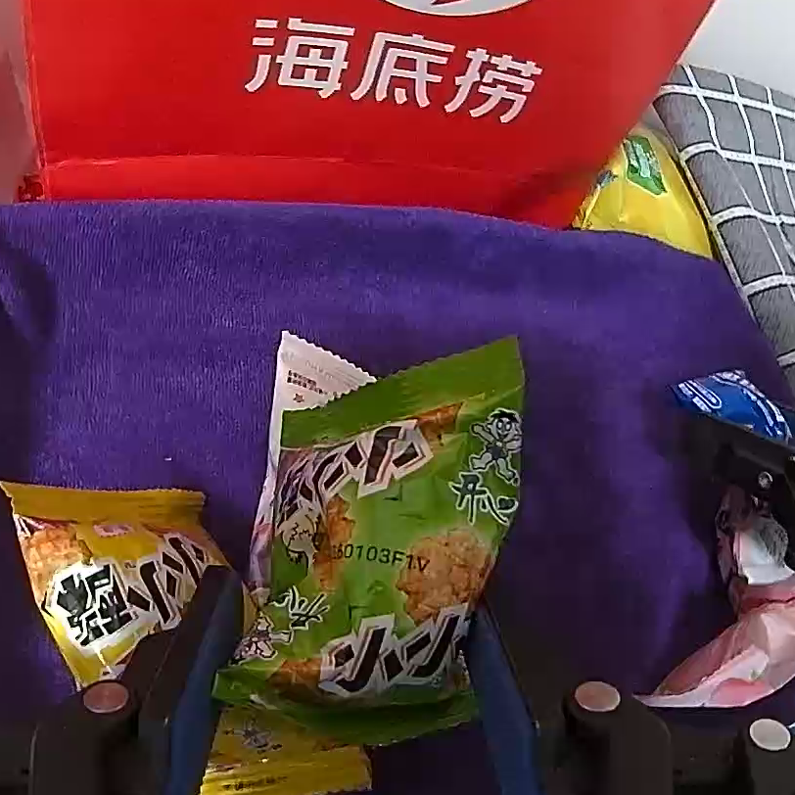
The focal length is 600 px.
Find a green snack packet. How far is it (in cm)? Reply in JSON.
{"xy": [395, 507], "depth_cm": 10.4}
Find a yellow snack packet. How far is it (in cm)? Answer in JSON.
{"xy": [116, 564], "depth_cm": 11.1}
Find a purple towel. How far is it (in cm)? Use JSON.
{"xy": [112, 339], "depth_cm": 18.7}
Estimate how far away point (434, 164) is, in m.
0.201
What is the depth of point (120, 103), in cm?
15.2
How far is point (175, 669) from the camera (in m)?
0.081
